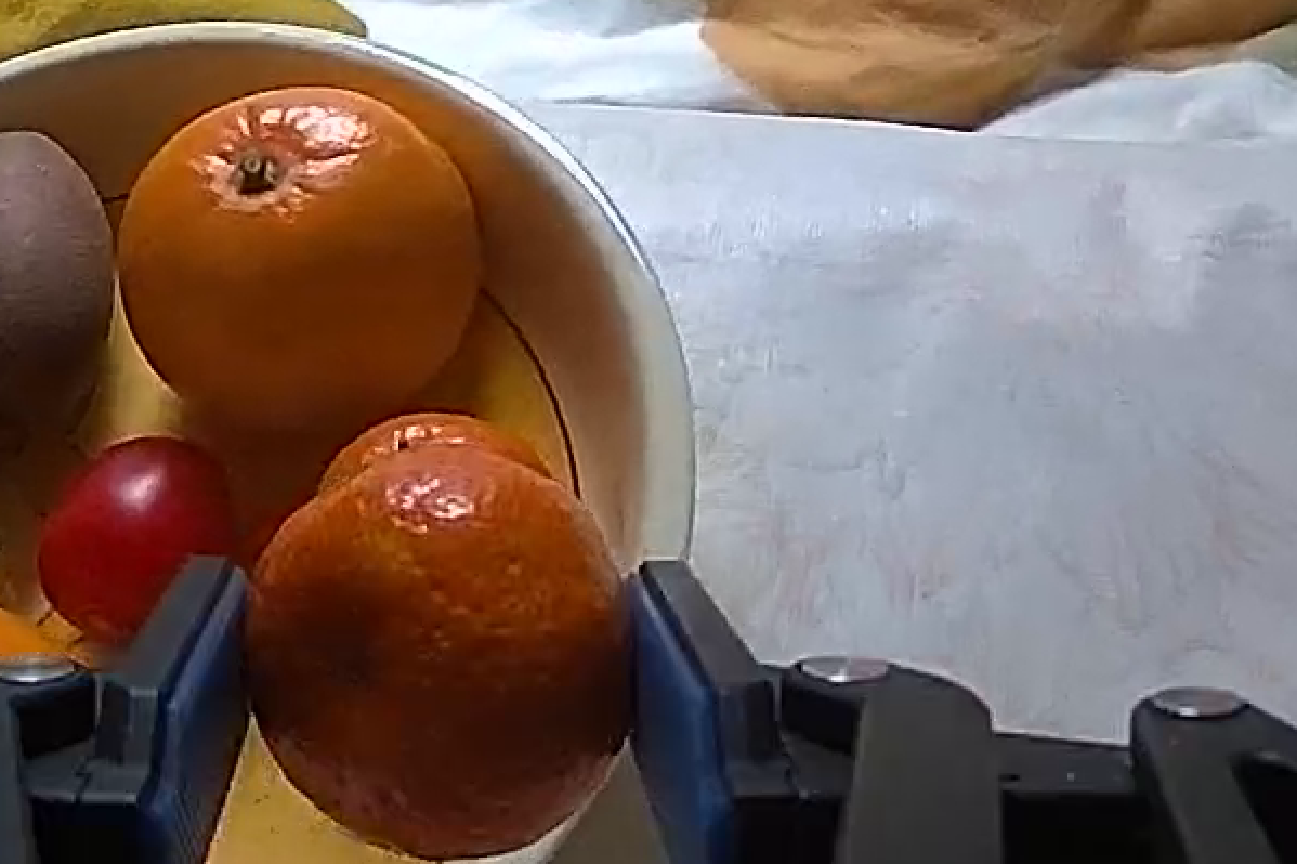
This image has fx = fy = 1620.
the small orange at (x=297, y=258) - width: 59 mm
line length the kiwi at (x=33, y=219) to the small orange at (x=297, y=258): 58 mm
